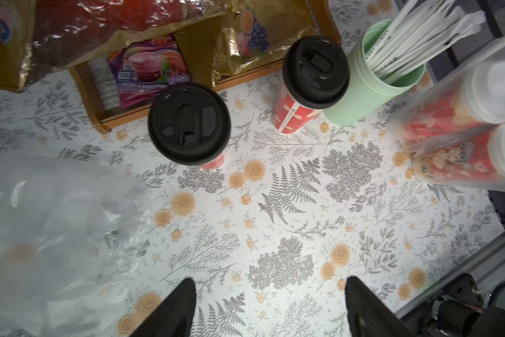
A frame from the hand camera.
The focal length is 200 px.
<question>If I want the fingers aimed exactly at the white lid at (496, 87), how do I shift them without going forward, in millimeters?</question>
<answer>326mm to the right, then 61mm up</answer>
<question>What left/right and up/down correction puts the black-lidded cup at (189, 114) dead ahead of the jaws, in millimeters?</question>
<answer>83mm to the left, then 44mm up</answer>
<question>How far does the hand have to reach forward to get level with the black-lidded cup at (189, 114), in millimeters?</question>
<answer>151mm</answer>
